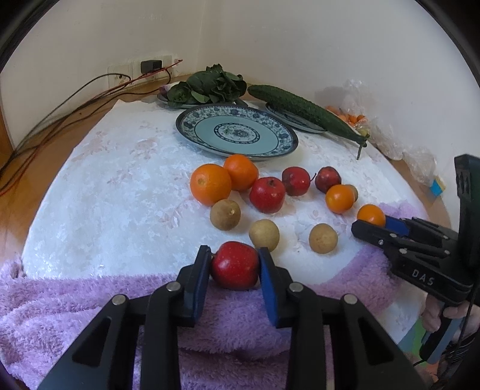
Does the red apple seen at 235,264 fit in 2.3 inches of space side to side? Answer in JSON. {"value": true}
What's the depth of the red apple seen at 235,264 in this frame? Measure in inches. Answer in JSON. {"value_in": 3.9}
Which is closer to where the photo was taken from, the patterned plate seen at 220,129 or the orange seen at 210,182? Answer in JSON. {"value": "orange"}
